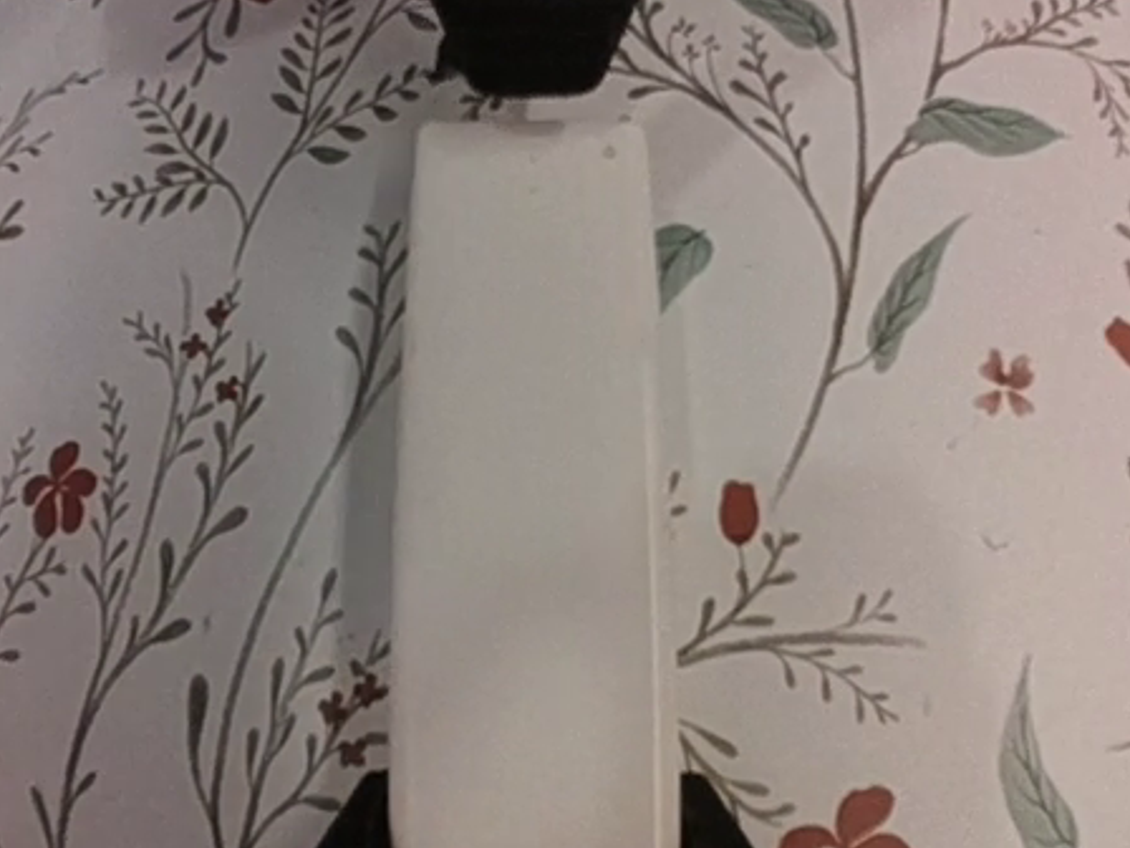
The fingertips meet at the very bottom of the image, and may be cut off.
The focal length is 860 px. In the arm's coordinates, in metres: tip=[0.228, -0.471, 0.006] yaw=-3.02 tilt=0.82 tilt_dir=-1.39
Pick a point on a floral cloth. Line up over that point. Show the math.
Floral cloth: pixel (969, 69)
Spot straight below the gripper: (535, 809)
Offset right in the picture ≈ 0.077 m
Offset up in the picture ≈ 0.112 m
Picture right, in the arm's axes = (cos(yaw), sin(yaw)) = (cos(-3.02), sin(-3.02)) = (-0.993, -0.121)
Picture up, in the arm's axes = (-sin(yaw), cos(yaw)) = (0.121, -0.993)
Move = offset right × picture right + offset up × picture up = 0.077 × (-0.993, -0.121) + 0.112 × (0.121, -0.993) = (-0.063, -0.121) m
Target = tip + move = (0.228, -0.471) + (-0.063, -0.121) = (0.165, -0.592) m
Distance to move = √((-0.063)² + (-0.121)²) = 0.136 m
Lined up before the move (within 0.02 m)? 0.136 ≥ 0.02, so no
